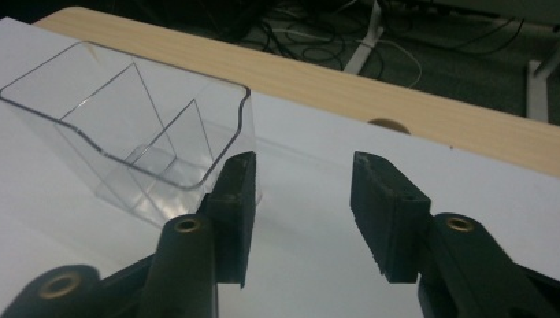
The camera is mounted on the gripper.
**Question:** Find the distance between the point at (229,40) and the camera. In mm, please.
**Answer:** 1494

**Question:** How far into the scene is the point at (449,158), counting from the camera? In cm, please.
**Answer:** 25.0

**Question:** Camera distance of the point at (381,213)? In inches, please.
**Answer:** 3.1

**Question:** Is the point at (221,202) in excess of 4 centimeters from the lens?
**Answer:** Yes

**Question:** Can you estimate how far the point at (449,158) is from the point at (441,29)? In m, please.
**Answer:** 1.644

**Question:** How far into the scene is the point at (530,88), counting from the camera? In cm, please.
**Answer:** 121.8

